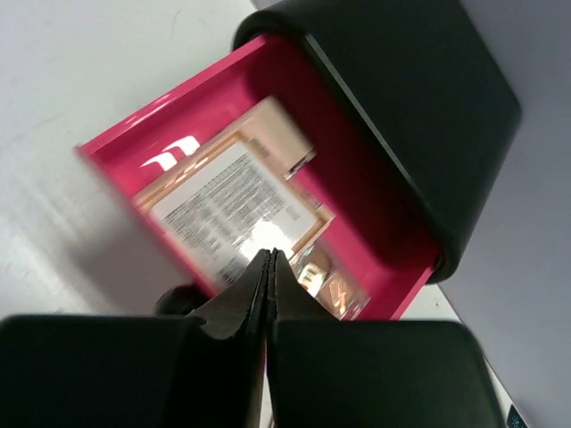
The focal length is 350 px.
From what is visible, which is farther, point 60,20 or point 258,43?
point 60,20

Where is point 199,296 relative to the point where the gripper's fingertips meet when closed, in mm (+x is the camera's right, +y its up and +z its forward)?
(-32, -18, 7)

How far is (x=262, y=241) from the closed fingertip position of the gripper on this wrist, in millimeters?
23

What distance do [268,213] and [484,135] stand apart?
0.18m

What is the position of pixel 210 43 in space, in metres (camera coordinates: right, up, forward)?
(-0.079, 0.184, 0.363)

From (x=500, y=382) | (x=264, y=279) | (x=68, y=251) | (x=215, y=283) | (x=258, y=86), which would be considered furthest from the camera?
(x=500, y=382)

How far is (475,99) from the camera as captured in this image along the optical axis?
0.842 ft

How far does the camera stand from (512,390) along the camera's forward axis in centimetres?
50.5

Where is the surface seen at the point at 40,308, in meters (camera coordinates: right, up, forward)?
(-0.167, -0.061, 0.236)

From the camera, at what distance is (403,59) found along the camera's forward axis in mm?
216

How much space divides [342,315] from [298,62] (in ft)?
0.45

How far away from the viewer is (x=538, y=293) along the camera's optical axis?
0.39m

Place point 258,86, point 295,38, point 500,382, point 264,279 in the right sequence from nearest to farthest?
1. point 264,279
2. point 295,38
3. point 258,86
4. point 500,382

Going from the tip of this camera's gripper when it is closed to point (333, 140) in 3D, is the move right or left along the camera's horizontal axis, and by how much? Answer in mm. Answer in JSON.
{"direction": "right", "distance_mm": 34}

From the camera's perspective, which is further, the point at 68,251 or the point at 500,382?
the point at 500,382

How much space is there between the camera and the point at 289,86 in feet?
0.65

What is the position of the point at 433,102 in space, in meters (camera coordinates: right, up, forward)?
(0.094, 0.074, 0.222)

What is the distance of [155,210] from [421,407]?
0.14 m

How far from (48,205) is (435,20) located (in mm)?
313

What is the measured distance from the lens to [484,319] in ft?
1.52

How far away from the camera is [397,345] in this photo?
3.3 centimetres

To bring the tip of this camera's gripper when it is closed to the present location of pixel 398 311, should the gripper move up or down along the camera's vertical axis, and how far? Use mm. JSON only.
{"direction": "down", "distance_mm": 37}

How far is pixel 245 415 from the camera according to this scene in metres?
0.07

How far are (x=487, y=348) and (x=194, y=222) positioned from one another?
499mm

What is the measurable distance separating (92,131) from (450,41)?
0.29m

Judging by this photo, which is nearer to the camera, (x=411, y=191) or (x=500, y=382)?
(x=411, y=191)

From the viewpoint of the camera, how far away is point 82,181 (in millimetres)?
268
